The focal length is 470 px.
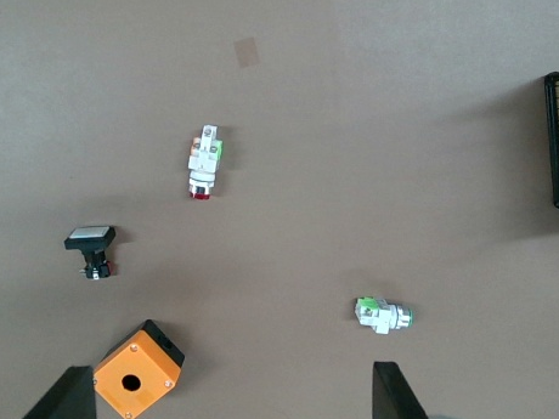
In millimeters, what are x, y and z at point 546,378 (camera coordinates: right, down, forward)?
(339, 215, 610)

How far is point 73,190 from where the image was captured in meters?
0.548

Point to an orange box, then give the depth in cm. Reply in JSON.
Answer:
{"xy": [139, 369], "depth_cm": 52.7}

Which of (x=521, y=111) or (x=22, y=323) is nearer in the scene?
(x=521, y=111)

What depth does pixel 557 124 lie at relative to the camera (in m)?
0.534

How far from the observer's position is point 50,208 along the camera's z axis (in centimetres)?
55.3

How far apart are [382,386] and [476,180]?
0.469 meters

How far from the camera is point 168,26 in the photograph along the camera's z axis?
0.511 meters

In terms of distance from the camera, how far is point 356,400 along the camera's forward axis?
61.3 centimetres

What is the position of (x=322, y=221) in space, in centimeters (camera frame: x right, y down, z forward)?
(5.1, 1.4, 56.2)

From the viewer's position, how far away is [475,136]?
543 mm

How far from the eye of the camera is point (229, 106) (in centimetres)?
53.1

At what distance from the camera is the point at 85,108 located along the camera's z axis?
52.9 centimetres

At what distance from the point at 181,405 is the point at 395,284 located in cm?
31.5

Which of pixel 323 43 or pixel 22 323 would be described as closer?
pixel 323 43

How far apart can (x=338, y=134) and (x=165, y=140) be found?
198 millimetres

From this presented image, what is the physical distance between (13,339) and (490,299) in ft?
1.962
